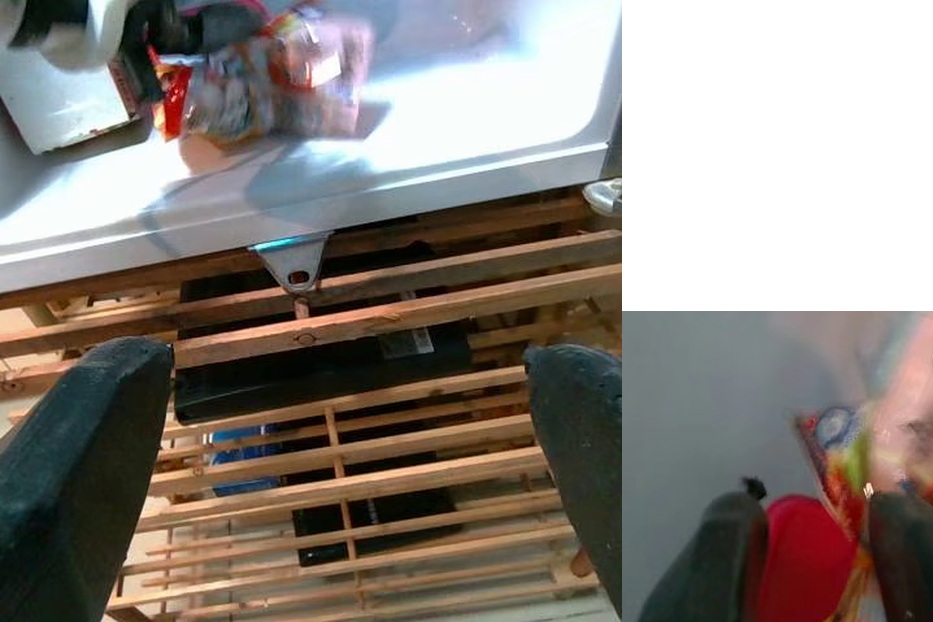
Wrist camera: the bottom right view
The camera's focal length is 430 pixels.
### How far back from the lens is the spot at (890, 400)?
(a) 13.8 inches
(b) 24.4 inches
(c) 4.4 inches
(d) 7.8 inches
(c)

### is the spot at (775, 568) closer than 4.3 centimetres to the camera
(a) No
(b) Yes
(a)

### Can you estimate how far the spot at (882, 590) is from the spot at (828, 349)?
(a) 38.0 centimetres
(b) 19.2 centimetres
(b)

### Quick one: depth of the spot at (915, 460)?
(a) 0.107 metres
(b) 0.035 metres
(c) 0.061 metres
(a)

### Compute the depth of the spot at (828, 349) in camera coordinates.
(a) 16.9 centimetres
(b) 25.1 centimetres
(b)

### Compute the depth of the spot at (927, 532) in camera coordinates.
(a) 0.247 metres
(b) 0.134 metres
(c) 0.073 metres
(c)

